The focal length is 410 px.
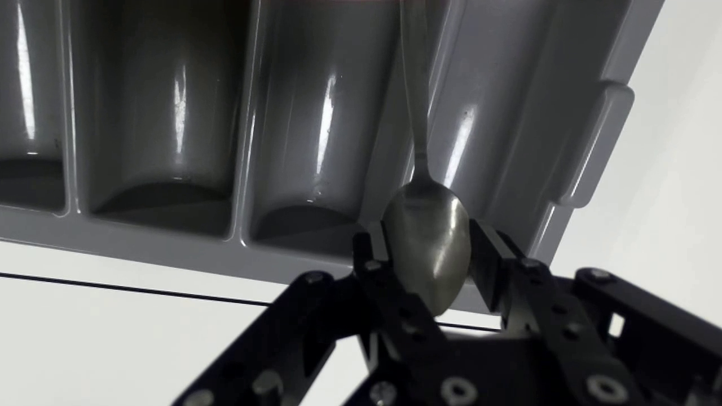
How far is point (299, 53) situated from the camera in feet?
1.15

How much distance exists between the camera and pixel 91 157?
0.31 metres

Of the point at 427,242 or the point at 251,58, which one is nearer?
the point at 427,242

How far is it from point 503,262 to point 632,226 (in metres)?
0.39

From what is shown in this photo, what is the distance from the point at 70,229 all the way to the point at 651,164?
0.53 m

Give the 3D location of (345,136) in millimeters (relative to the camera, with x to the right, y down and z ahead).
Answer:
(-14, -64, 381)

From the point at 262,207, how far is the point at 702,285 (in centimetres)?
49.3

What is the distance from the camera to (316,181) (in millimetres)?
395

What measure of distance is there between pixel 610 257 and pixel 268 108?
1.280 ft

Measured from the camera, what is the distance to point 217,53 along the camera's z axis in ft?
1.15

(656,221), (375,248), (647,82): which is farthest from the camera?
(656,221)

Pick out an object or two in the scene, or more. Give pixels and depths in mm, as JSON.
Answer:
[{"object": "silver spoon", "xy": [426, 225], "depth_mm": 164}]

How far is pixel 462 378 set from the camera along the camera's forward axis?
75 millimetres

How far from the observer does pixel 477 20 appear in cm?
34.7

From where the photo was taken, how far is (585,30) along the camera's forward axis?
1.044ft

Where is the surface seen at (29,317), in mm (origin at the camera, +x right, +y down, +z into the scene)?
(-358, 121, 448)

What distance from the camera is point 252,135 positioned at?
30.8 cm

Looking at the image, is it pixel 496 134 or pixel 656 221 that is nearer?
pixel 496 134
